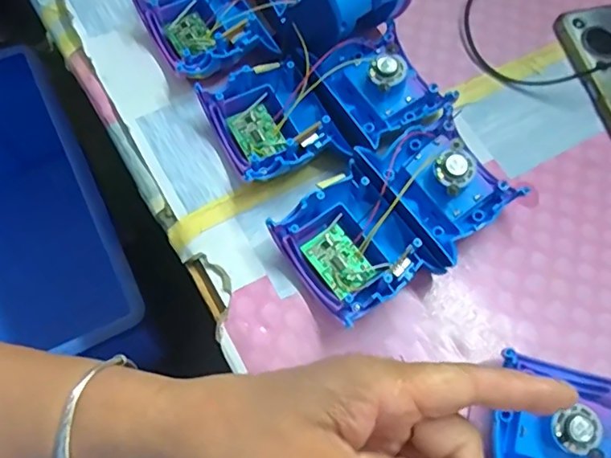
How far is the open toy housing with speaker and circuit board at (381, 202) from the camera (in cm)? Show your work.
Opposite edges: (306, 285), (470, 150)
Real size ≈ 14.2 cm
Size in pixels = √((470 - 306)² + (285 - 150)²) = 212 px
Focal length ≈ 540 px
Distance from the camera = focal length × real size / size in pixels = 540 × 14.2 / 212 = 36.2 cm
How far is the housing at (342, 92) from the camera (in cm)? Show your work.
Opposite edges: (233, 164), (456, 94)
Real size ≈ 16.7 cm
Size in pixels = √((456 - 233)² + (164 - 94)²) = 234 px
Distance from the camera = focal length × real size / size in pixels = 540 × 16.7 / 234 = 38.5 cm
